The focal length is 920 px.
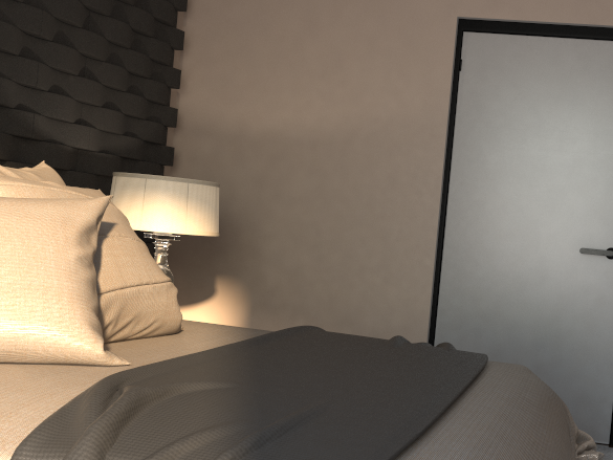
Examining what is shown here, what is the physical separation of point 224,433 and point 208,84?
3.72 meters

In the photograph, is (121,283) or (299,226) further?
(299,226)

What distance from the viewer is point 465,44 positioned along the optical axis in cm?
471

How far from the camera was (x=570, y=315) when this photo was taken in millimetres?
4501

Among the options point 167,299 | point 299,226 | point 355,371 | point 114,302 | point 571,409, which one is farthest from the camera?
point 299,226

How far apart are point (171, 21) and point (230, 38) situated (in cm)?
35

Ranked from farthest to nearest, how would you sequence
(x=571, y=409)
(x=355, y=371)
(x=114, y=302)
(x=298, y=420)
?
(x=571, y=409), (x=114, y=302), (x=355, y=371), (x=298, y=420)

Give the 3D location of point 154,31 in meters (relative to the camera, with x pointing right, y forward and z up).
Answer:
(-0.72, 4.74, 0.96)

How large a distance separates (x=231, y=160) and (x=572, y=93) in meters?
1.83

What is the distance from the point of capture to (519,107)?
15.1 feet

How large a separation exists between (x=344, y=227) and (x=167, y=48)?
1.24 metres

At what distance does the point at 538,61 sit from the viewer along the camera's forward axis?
15.1ft

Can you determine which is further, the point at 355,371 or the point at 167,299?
the point at 167,299

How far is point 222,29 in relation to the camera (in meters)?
5.08

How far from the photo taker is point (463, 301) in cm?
468

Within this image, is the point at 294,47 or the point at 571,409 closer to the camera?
the point at 571,409

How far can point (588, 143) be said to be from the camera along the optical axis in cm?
449

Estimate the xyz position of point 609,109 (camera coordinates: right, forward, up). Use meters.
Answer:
(1.51, 4.46, 0.61)

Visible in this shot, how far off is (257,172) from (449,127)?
105cm

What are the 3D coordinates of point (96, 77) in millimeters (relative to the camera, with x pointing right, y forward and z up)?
(-896, 4295, 667)

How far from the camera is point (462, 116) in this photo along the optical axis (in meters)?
4.71

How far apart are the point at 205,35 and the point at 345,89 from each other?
2.70 feet

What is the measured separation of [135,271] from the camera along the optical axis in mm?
2496
